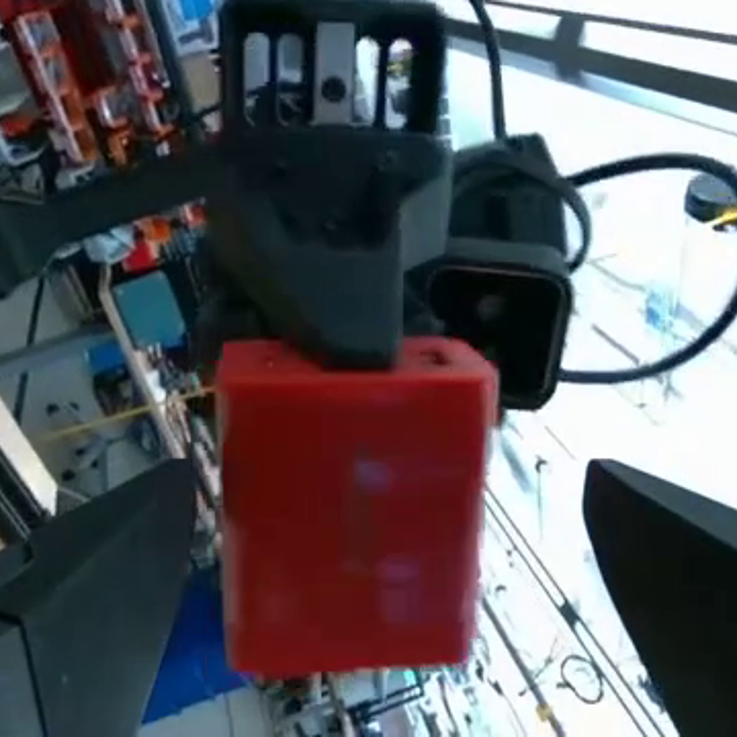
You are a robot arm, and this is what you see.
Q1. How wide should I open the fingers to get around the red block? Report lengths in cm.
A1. 4.5 cm

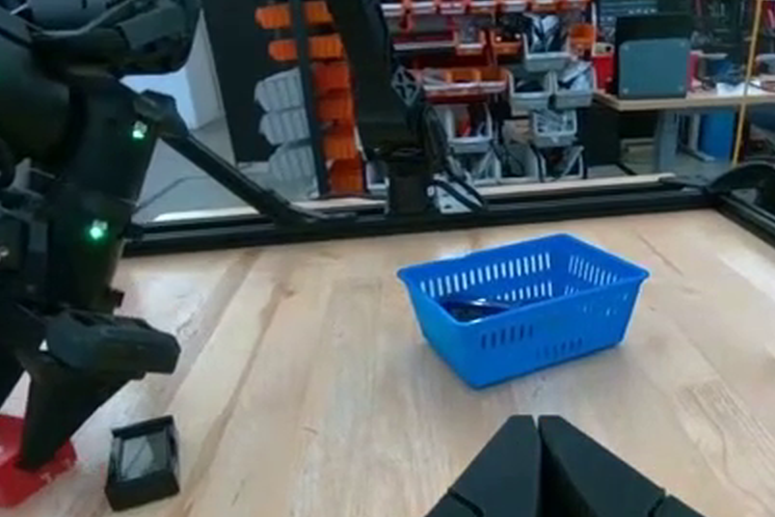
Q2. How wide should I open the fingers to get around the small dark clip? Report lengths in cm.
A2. 4.0 cm

